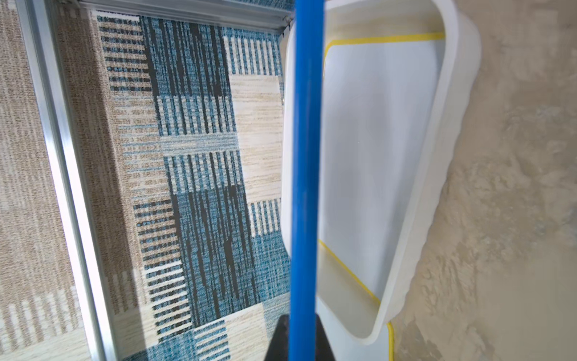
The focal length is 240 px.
Which sits in front relative to the camera, the spot at pixel [366, 186] or the spot at pixel [402, 62]? Reply in plain English. Answer: The spot at pixel [402, 62].
depth from camera for the spot at pixel [155, 187]
Use centimeters. Reply in plain English. Answer: Its depth is about 46 cm.
The spot at pixel [238, 292] or the spot at pixel [490, 88], farther from camera? Reply in plain English. Answer: the spot at pixel [238, 292]
